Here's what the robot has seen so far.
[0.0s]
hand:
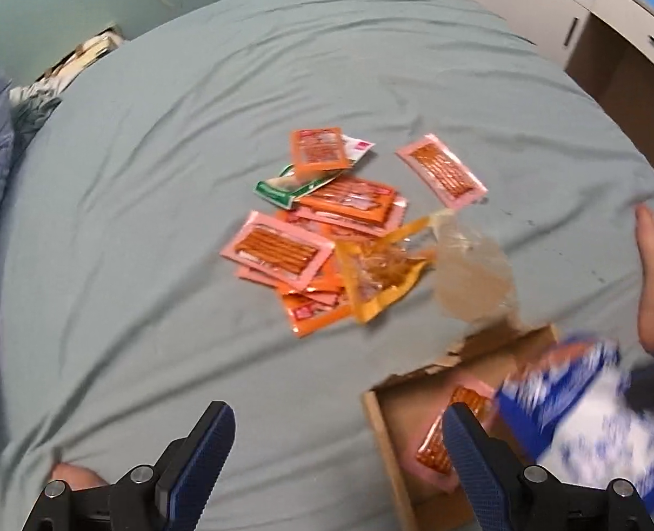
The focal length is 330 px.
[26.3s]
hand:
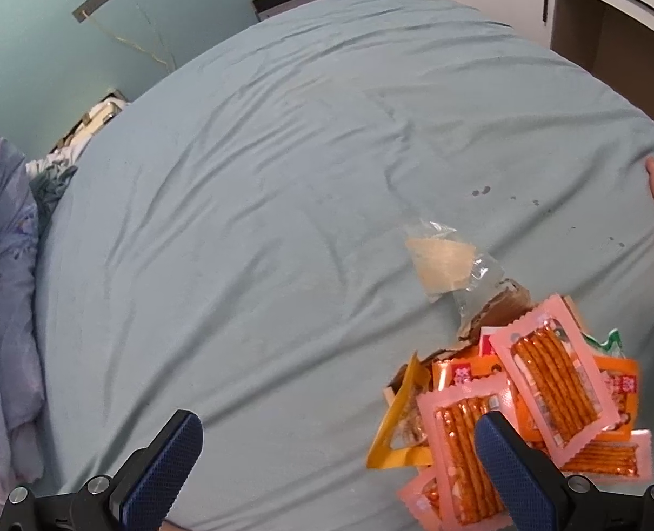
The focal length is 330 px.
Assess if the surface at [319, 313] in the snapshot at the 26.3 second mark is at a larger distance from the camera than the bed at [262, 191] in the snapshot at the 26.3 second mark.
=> No
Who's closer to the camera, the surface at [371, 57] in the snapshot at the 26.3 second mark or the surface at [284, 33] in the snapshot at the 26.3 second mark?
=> The surface at [371, 57] in the snapshot at the 26.3 second mark
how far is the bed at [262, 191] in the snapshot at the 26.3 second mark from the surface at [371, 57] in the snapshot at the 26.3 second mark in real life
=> About 14.3 inches
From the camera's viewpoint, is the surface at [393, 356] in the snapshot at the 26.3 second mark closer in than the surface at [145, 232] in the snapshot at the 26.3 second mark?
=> Yes
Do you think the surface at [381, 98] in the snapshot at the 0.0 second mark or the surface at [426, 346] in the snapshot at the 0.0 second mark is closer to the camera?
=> The surface at [426, 346] in the snapshot at the 0.0 second mark
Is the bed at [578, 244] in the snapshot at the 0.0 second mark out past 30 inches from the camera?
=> No
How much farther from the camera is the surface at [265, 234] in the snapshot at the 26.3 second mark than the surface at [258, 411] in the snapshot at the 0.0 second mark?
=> 4.7 inches
